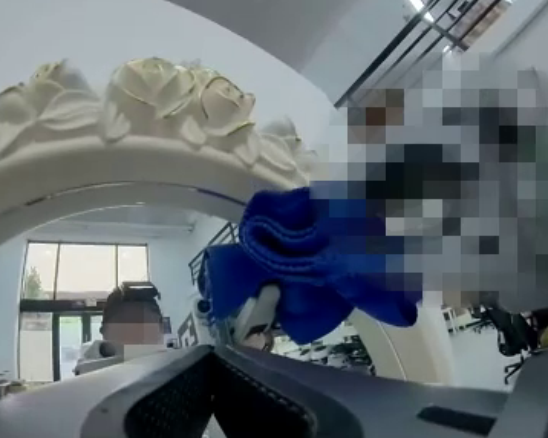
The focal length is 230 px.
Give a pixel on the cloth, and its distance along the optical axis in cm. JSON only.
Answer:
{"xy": [306, 259], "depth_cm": 11.5}

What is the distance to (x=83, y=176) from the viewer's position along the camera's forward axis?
0.328ft

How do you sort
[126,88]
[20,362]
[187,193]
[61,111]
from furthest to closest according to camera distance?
[20,362]
[187,193]
[126,88]
[61,111]

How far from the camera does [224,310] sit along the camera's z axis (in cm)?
13.1

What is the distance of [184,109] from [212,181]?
0.052 m

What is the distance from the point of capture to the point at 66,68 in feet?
0.253

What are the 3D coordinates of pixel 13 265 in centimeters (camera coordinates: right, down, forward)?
(-615.8, 108.7, 323.3)

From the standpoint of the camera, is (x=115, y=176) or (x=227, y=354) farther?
(x=115, y=176)

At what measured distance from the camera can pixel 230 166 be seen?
0.152 metres

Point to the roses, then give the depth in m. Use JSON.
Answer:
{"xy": [163, 97], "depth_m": 0.116}

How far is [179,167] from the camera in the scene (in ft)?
0.453

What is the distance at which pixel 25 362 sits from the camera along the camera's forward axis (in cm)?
264.6

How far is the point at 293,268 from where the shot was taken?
117 millimetres

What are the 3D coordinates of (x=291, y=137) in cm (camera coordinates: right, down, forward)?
(1.5, -6.3, 17.8)

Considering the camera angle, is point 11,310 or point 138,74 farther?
point 11,310

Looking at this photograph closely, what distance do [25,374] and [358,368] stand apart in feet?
21.406

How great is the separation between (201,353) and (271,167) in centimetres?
12.8

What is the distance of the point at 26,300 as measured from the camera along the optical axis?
3273mm

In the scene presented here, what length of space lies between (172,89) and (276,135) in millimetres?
82
